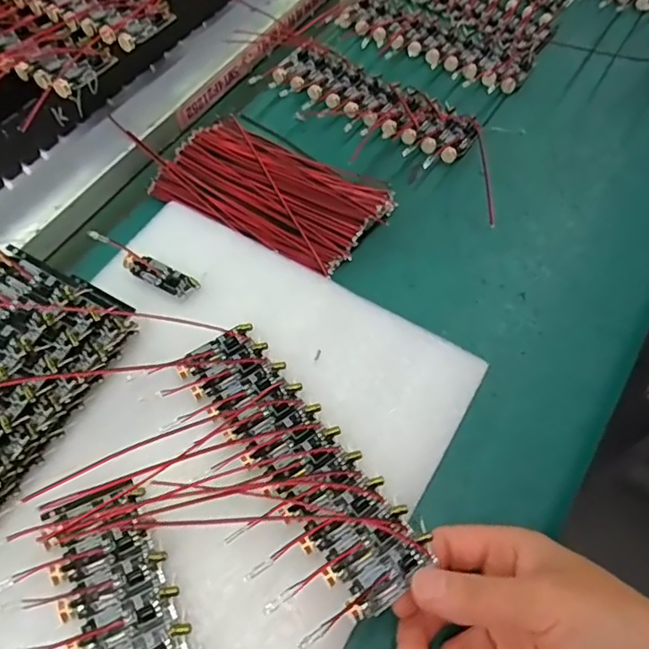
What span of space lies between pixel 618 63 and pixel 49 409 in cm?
46.2

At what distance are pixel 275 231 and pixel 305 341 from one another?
8.0cm

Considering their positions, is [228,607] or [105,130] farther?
[105,130]

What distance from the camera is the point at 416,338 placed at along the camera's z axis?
0.317 meters

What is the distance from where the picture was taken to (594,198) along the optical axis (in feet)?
1.299

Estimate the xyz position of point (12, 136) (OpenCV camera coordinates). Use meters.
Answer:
(-0.189, -0.114, 0.348)

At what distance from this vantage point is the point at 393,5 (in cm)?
48.3

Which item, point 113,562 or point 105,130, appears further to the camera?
point 105,130

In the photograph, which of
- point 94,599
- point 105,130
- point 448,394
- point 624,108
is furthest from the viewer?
point 624,108

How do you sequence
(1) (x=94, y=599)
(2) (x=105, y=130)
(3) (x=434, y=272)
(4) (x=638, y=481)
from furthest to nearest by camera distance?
1. (4) (x=638, y=481)
2. (2) (x=105, y=130)
3. (3) (x=434, y=272)
4. (1) (x=94, y=599)

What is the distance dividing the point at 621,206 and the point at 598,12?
20.0 cm

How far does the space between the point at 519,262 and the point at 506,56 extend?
0.197m

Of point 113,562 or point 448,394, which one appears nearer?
point 113,562

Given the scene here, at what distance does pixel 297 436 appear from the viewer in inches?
10.90

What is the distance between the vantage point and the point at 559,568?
0.725ft

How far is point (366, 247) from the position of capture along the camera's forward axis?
35.7 centimetres

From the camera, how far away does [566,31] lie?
46.6 centimetres

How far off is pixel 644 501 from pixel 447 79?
0.830m

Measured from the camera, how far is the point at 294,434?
10.92 inches

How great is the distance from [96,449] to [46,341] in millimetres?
57

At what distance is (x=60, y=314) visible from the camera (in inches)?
11.08

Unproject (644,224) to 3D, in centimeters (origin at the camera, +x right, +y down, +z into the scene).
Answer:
(22.0, -6.9, 39.7)

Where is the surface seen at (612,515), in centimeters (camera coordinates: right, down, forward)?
(48.8, 32.3, 97.5)
